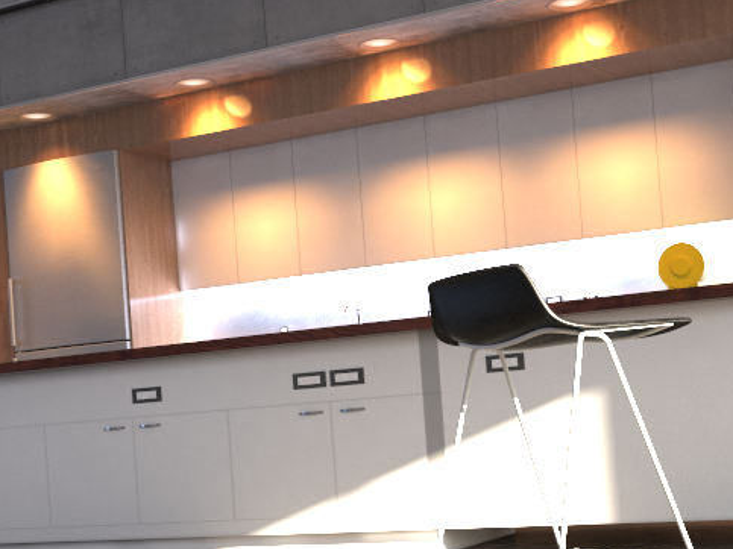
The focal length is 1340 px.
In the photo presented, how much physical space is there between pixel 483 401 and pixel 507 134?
10.6ft

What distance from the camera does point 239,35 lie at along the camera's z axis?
26.0 ft

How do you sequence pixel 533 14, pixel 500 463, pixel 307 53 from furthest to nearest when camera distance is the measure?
1. pixel 307 53
2. pixel 533 14
3. pixel 500 463

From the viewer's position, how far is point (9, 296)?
30.1 feet

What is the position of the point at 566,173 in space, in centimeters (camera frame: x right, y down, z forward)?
(119, -60, 800)

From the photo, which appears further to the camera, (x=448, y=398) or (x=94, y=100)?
(x=94, y=100)

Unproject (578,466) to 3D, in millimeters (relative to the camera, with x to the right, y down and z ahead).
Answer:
(815, 735, 5086)

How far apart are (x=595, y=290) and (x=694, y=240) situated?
665mm

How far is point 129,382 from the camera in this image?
6.12m

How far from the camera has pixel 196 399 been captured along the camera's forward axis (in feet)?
19.5

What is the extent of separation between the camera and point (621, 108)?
7.87 meters

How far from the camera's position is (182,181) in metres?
9.32

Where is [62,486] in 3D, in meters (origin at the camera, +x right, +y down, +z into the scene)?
(-1.42, 0.99, 6.27)

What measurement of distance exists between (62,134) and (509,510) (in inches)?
199

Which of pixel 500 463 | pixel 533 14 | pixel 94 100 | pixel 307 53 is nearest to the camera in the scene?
pixel 500 463

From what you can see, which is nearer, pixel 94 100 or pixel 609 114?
pixel 609 114

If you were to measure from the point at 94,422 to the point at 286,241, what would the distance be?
293cm

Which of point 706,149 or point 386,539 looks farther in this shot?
point 706,149

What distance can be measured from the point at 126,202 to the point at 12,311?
1.12 metres

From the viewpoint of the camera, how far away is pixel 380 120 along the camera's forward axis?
8532 mm

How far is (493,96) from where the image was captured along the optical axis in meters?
8.09

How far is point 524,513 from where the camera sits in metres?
5.18

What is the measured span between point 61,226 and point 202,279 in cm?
98
